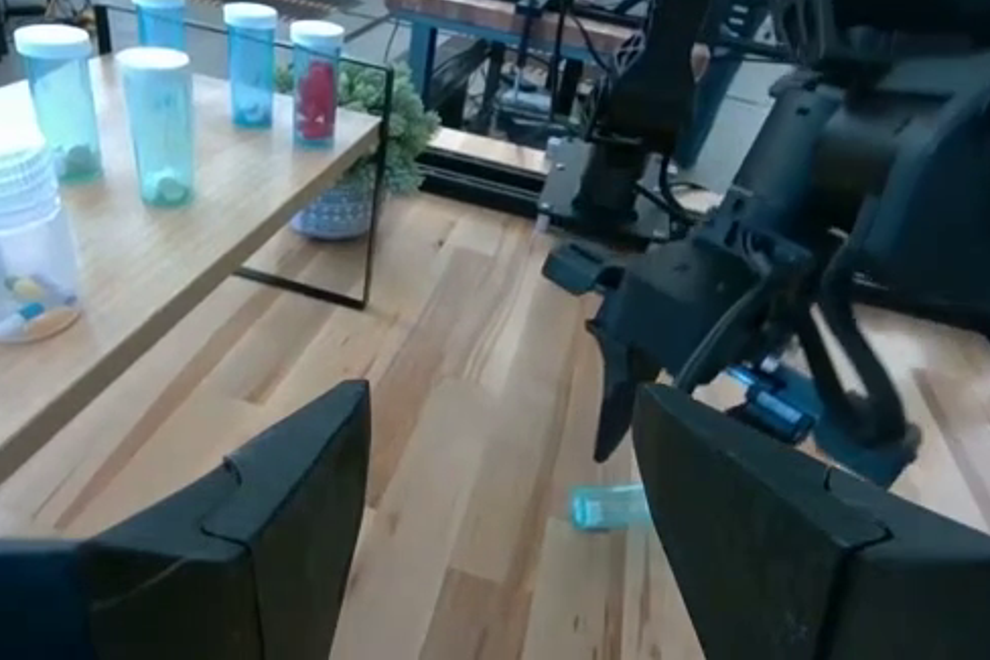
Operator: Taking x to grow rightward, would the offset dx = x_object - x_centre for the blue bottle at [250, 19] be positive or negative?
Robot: Negative.
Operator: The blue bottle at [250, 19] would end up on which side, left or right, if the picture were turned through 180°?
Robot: Right.
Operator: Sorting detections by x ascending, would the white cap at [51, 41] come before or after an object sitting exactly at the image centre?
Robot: Before.
